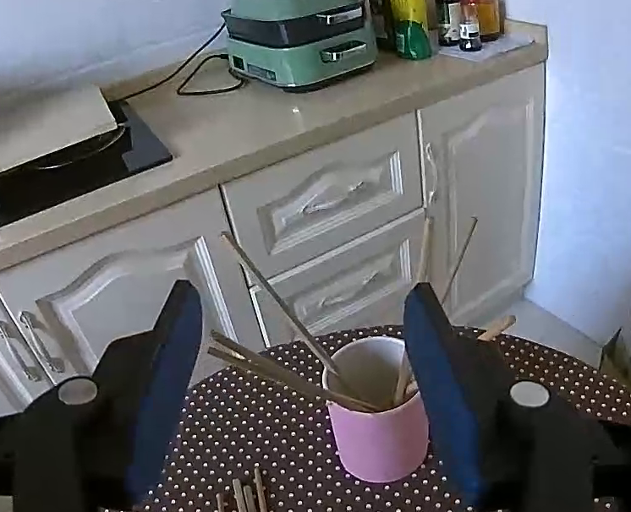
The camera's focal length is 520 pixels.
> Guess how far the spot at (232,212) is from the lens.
It's about 84.6 centimetres away.
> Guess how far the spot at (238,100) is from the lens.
It's about 101.3 centimetres away.
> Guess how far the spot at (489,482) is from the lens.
It's about 7.0 centimetres away.
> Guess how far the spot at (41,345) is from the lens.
It's about 76.2 centimetres away.
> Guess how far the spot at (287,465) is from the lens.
It's about 44.8 centimetres away.
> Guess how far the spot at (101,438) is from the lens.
It's about 7.5 centimetres away.
